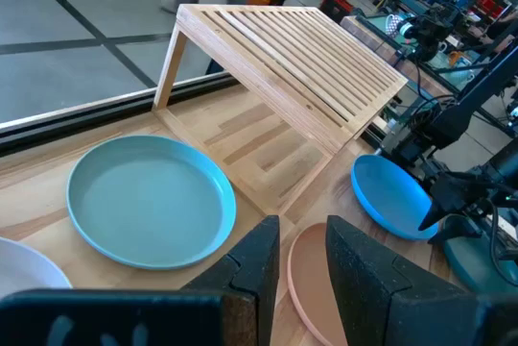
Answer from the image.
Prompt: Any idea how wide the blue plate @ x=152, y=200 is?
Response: 18.5 cm

